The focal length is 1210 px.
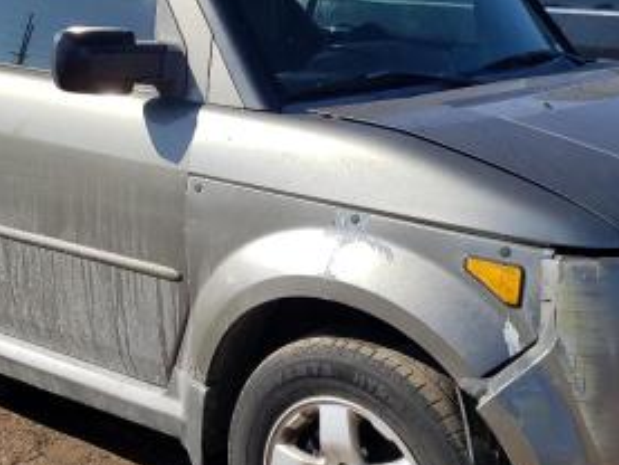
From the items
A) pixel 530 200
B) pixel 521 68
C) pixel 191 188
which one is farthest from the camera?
pixel 521 68

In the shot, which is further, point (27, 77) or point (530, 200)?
point (27, 77)

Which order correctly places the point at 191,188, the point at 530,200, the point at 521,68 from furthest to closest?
the point at 521,68 > the point at 191,188 > the point at 530,200

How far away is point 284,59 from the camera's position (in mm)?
3344

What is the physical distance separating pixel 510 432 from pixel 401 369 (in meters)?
0.31

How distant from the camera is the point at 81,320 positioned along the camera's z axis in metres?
3.59

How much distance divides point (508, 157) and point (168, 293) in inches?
40.5

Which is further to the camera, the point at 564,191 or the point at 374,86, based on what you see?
the point at 374,86

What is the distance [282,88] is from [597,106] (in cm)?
87

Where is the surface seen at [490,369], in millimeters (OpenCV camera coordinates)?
(394, 300, 2660)

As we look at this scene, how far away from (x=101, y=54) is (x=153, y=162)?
345 mm

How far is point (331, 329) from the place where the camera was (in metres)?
3.07

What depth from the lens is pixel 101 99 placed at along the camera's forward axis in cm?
343

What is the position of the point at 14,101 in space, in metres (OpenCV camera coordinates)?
(-0.89, -0.40, 3.64)

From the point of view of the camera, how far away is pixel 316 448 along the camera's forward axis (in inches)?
122

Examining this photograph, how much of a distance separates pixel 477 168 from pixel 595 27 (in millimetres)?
3390

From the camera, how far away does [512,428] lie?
2.63m

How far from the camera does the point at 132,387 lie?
11.4ft

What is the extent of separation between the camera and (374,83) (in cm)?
343

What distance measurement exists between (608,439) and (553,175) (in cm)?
61

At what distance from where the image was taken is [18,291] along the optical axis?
12.3ft

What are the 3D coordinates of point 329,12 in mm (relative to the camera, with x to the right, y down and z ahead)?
(59, -661, 3660)

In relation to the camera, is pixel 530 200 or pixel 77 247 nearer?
pixel 530 200
